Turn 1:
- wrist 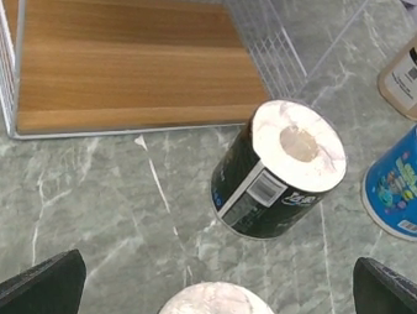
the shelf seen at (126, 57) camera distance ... 21 inches
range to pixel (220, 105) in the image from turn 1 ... 22 inches
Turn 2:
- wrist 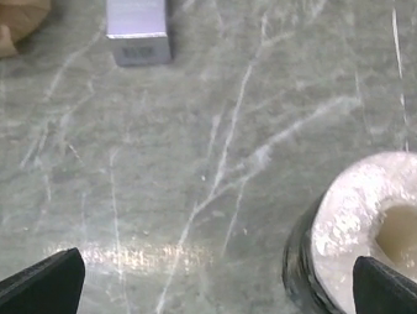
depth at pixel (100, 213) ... 14 inches
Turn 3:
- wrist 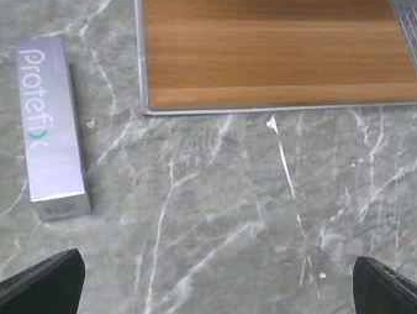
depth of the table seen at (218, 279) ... 16 inches
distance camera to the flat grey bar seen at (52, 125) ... 17 inches
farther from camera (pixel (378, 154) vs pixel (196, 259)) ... Pixel (378, 154)
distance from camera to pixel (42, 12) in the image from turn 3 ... 21 inches
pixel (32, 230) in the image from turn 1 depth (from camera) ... 16 inches
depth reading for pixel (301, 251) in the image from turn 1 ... 20 inches
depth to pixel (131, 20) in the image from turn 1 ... 23 inches
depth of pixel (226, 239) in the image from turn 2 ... 14 inches
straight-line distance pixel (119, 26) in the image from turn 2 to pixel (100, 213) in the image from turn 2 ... 5 inches
